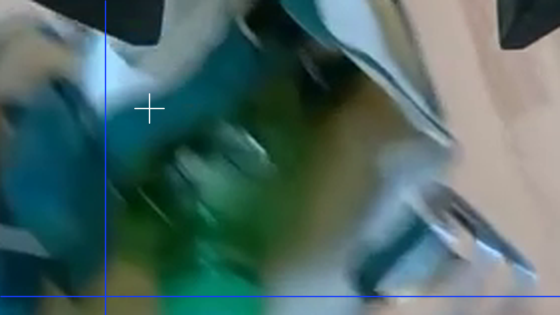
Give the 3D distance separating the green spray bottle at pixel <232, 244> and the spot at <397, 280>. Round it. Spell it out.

six centimetres

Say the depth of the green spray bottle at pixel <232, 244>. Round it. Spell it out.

twenty-two centimetres

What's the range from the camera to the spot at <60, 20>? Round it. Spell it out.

thirty-one centimetres

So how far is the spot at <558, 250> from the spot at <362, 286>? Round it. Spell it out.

twenty-two centimetres

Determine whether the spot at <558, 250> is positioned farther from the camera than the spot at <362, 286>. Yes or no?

yes

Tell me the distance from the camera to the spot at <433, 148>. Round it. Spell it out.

twenty centimetres

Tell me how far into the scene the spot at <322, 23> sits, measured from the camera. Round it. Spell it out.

nineteen centimetres

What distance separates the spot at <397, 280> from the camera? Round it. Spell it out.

twenty-one centimetres

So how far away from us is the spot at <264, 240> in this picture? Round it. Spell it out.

twenty-two centimetres

